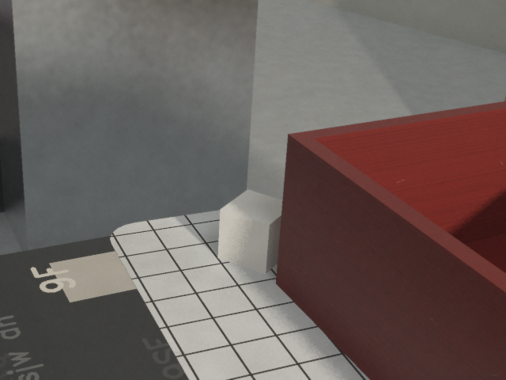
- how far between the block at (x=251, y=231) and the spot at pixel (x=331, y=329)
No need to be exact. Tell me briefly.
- It comes to 66 millimeters.
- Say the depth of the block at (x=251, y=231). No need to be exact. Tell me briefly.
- 407 millimeters from the camera.
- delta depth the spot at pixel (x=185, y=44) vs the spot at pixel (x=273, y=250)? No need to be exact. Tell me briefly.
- 1628 millimeters, approximately.
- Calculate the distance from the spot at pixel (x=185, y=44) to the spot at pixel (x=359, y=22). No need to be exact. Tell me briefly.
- 2415 millimeters
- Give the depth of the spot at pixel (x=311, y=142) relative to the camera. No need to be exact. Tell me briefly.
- Maybe 366 millimeters.
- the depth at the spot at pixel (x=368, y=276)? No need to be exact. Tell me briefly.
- Roughly 334 millimeters.
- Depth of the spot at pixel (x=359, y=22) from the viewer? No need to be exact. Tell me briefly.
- I'd say 4306 millimeters.
